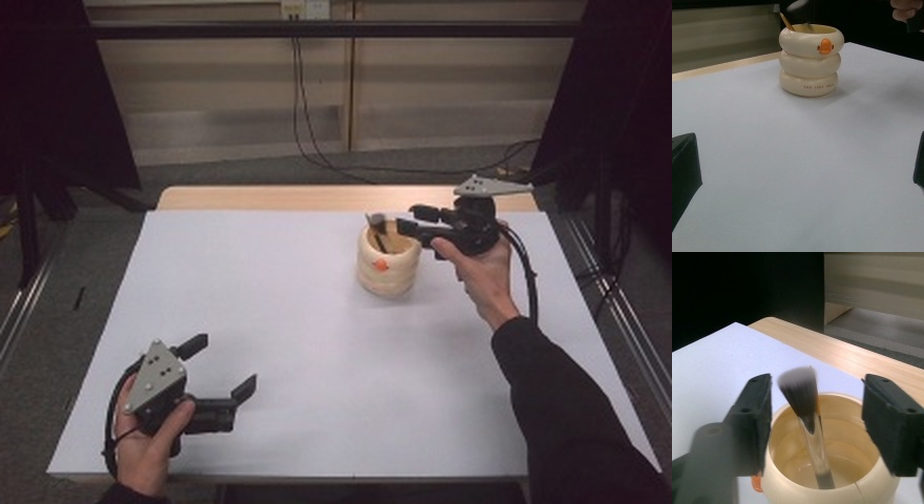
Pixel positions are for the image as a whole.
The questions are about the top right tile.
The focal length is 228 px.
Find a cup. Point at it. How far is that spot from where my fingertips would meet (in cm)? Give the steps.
Where the fingertips would meet: at (803, 141), depth ≈ 11.4 cm
Cup: at (811, 59), depth ≈ 34.1 cm
Ahead = object depth - fingertip depth = 34.1 - 11.4 = 22.7 cm
Right of the fingertips ≈ 3.0 cm
Down from the fingertips ≈ -10.8 cm
Total distance = sqrt(ahead^2 + right^2 + down^2) = sqrt(22.7^2 + 3.0^2 + (-10.8)^2) = 25.3 cm
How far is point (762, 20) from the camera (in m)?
1.740
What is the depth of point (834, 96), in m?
0.380
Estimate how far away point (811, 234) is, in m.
0.178
